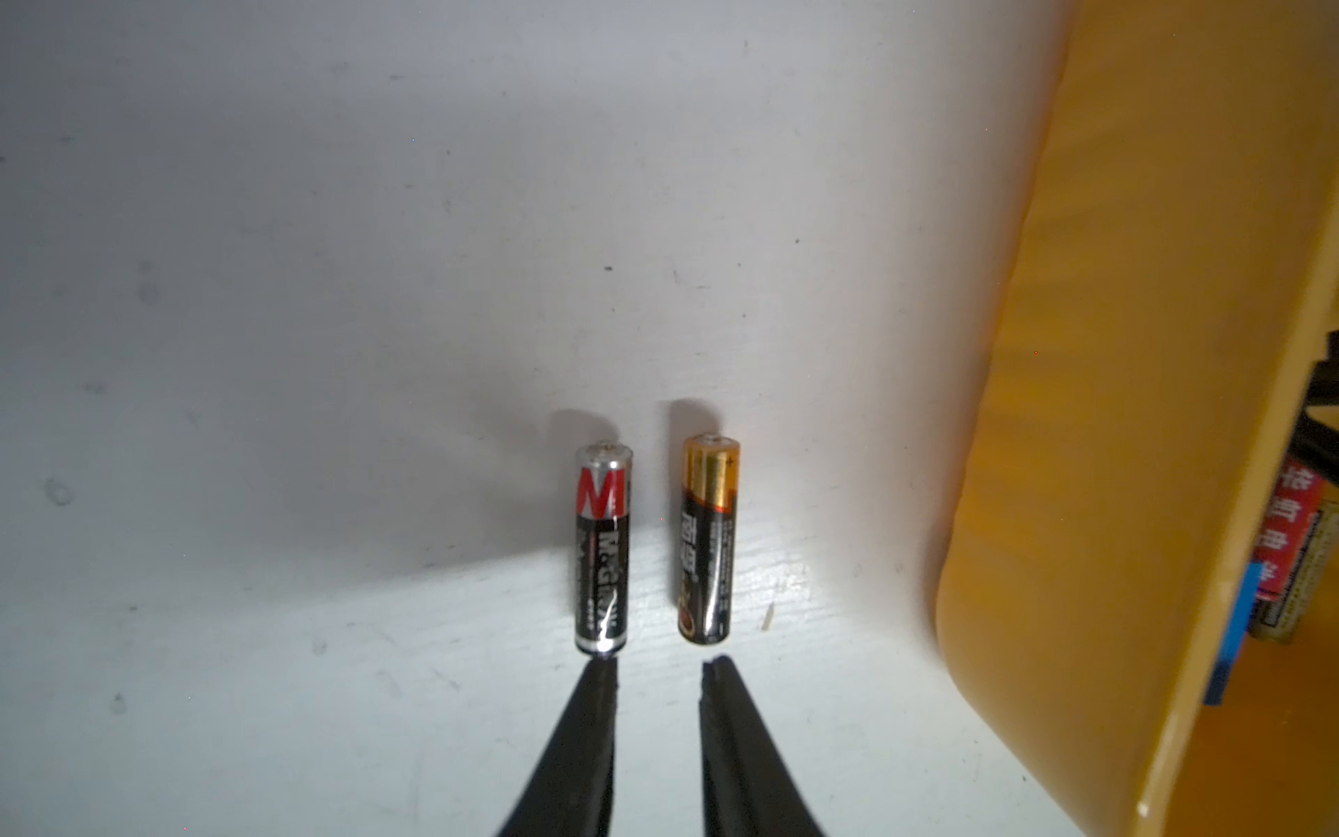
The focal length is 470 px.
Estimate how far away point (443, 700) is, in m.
0.122
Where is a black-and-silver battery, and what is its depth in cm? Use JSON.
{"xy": [607, 457], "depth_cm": 10.7}
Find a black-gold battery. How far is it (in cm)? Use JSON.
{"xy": [708, 451], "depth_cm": 11.2}
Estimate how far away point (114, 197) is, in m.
0.092
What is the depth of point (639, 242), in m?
0.110
